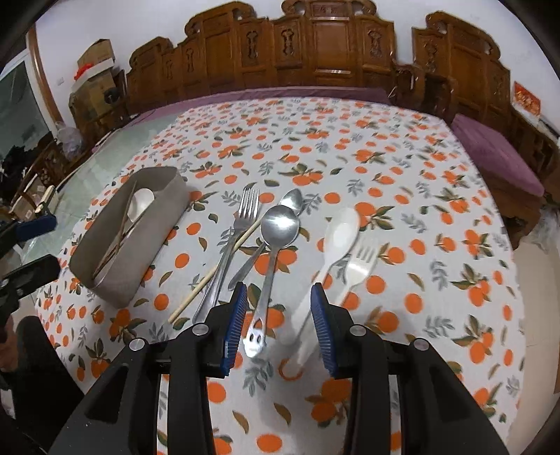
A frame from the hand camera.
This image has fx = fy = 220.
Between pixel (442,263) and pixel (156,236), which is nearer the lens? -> pixel (442,263)
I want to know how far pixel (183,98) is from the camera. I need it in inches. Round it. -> 49 inches
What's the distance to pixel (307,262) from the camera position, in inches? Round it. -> 9 inches
